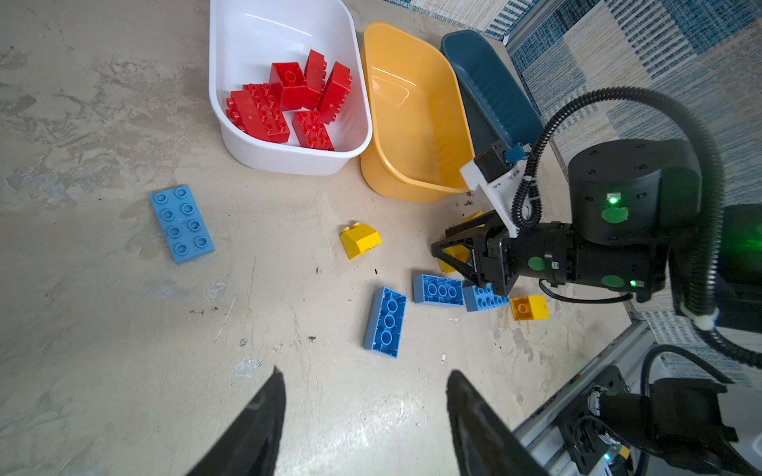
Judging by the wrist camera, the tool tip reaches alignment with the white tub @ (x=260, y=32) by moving up.
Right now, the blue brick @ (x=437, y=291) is 25.4 centimeters from the gripper tips.
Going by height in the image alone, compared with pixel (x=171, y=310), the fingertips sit lower.
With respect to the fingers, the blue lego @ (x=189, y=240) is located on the left.
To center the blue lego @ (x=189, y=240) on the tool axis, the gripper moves 15.6 centimeters to the left and 2.8 centimeters down.
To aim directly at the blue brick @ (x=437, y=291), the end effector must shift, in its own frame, down.
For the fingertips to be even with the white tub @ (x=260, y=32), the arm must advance 37.0 centimeters.
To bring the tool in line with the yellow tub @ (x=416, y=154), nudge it right.
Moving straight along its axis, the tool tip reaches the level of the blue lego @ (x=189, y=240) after 15.1 centimeters.
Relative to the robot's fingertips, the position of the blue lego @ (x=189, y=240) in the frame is higher.
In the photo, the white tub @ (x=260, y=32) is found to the left of the gripper.
